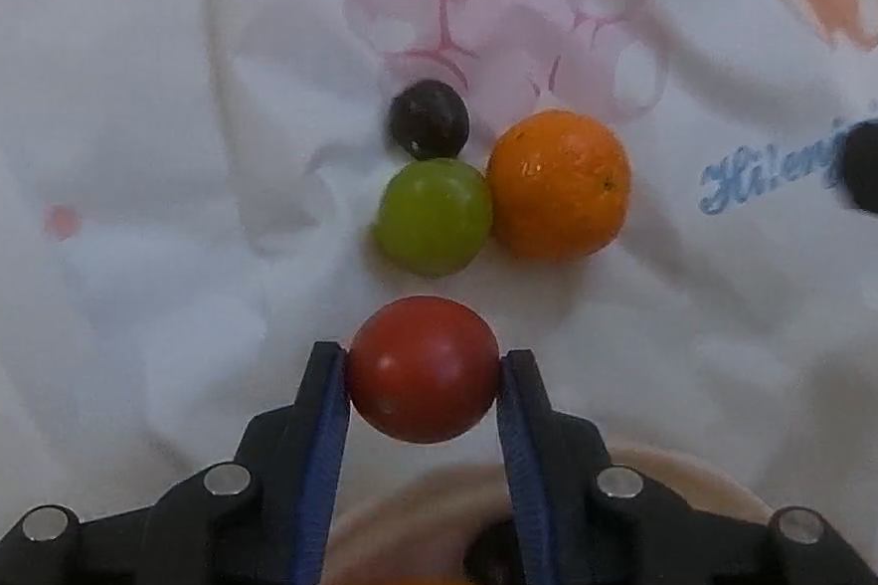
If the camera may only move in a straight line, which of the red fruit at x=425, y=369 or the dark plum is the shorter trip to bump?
The red fruit

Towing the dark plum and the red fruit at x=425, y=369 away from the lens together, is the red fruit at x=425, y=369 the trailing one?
Yes

